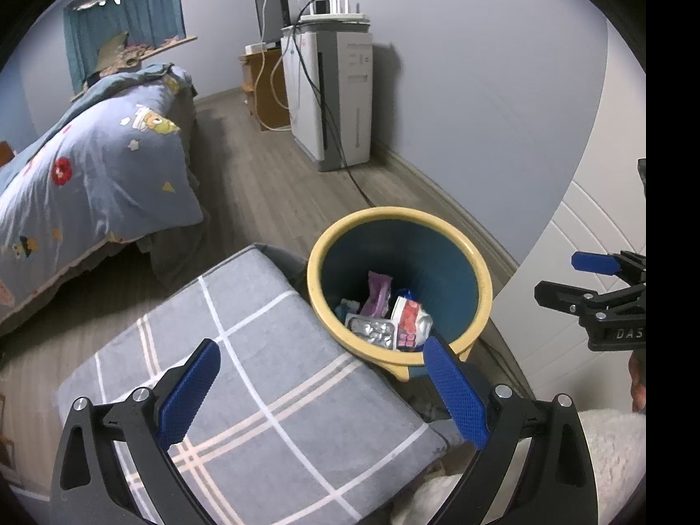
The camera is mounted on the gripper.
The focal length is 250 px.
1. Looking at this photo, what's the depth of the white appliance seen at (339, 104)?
78.1 cm.
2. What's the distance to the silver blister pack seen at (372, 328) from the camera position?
42.7 cm.
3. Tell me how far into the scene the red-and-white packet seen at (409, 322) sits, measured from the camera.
43.5 cm.
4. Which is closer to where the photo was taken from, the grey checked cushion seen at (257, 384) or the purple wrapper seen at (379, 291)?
The grey checked cushion.
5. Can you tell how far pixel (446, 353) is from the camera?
8.8 cm.
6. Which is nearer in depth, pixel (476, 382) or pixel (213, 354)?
Pixel (476, 382).
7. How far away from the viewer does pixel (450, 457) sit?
34.6 cm.
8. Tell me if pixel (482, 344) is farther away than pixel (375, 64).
Nope.
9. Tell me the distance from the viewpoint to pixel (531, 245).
48.4 cm.
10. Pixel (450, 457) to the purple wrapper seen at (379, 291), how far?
38.8 cm.
